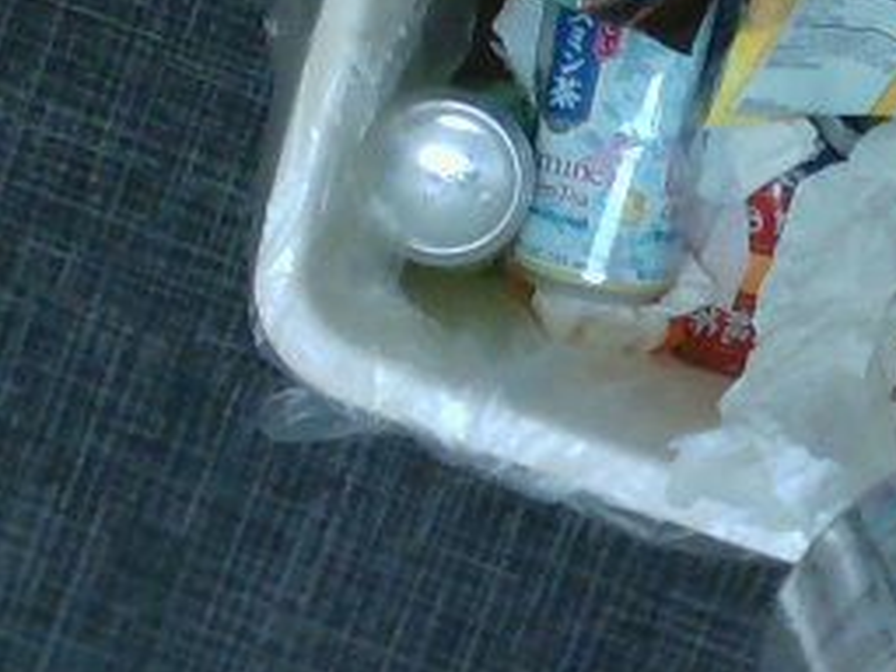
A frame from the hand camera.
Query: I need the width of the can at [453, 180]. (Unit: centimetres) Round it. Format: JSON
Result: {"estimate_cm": 5}
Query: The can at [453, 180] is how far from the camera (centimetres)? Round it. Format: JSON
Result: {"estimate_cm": 66}
